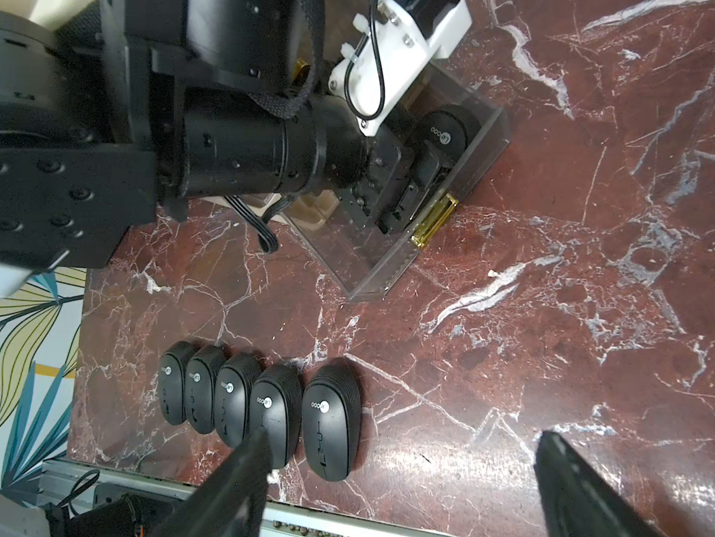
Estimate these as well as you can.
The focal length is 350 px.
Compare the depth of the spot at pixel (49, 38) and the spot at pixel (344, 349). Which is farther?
the spot at pixel (344, 349)
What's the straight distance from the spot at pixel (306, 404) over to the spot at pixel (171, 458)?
27.5 cm
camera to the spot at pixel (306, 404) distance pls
35.6 cm
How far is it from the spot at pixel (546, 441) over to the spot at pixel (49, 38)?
22.7 cm
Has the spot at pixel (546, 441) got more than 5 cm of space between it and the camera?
yes
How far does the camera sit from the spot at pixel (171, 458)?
51.2 cm
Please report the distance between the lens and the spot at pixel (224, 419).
42.2 cm
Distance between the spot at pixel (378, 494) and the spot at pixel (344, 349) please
12.8 cm
